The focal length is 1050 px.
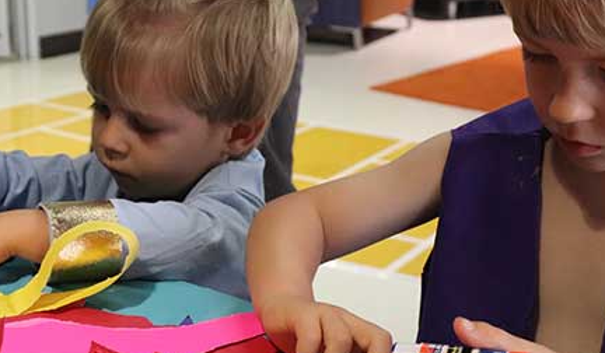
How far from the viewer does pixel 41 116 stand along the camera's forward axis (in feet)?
11.4

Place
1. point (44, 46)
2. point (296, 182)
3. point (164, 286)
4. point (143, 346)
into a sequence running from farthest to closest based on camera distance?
point (44, 46) > point (296, 182) > point (164, 286) > point (143, 346)

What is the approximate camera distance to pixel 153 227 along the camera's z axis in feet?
3.09

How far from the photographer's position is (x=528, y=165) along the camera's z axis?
0.97 m

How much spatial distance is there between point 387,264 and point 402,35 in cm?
332

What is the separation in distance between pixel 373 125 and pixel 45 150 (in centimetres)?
112

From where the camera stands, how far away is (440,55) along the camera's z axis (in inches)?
196

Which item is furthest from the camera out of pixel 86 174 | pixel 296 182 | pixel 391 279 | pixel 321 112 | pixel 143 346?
pixel 321 112

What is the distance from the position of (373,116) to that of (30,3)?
5.59ft

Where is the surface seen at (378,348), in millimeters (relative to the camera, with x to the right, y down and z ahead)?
(51, 115, 701)

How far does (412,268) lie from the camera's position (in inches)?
90.4

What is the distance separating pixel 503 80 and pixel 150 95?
3454 mm

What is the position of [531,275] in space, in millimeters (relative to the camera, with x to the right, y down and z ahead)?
(206, 90, 962)

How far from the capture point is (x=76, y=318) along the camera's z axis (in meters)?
0.82

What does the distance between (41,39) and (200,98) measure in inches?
142

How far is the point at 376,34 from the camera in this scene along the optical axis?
5474 mm

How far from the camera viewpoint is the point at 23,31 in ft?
14.7

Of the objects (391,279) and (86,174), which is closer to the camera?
(86,174)

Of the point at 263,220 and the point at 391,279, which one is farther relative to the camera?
the point at 391,279

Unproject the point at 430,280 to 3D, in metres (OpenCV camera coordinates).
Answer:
(0.13, 0.10, 1.04)

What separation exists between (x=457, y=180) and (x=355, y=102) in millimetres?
2907

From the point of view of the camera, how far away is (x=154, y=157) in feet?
3.62
